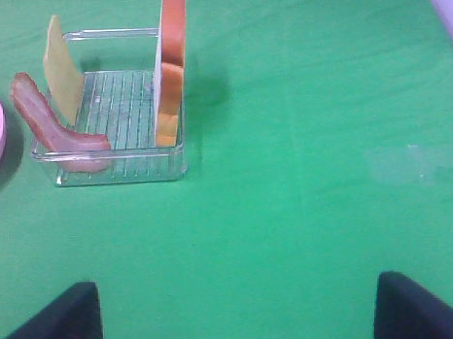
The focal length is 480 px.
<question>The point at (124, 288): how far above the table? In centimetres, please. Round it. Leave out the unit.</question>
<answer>0</answer>
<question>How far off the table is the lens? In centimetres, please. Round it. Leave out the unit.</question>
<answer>36</answer>
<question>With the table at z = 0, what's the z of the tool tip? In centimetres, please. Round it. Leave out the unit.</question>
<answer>24</answer>
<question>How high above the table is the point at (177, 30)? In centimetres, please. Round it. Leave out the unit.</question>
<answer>12</answer>
